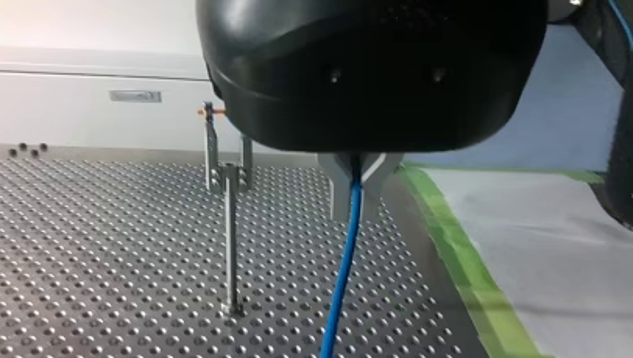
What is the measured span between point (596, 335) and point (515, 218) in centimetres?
22.6

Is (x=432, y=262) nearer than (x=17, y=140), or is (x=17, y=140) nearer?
(x=432, y=262)

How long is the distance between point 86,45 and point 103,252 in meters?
1.091

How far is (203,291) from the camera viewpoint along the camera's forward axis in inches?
15.80

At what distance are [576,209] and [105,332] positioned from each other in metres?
0.607

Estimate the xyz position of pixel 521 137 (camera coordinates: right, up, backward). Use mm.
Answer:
(399, 80, -929)

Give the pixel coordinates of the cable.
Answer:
(340, 279)

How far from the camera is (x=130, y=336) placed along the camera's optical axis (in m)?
0.345

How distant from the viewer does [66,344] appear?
1.094 feet

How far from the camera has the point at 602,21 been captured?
1.042m

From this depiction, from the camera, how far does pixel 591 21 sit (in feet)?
3.526

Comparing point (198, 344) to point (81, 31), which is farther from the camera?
point (81, 31)

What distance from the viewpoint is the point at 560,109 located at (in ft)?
3.160

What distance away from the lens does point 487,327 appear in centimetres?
38.1

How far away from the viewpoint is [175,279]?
1.366 ft

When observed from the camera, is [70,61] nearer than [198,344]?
No

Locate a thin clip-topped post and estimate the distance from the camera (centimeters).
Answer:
[229,232], 35.8 centimeters

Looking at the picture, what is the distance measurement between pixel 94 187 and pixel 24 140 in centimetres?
72.0

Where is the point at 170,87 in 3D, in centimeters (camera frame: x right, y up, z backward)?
(-34.9, 21.8, -114.4)
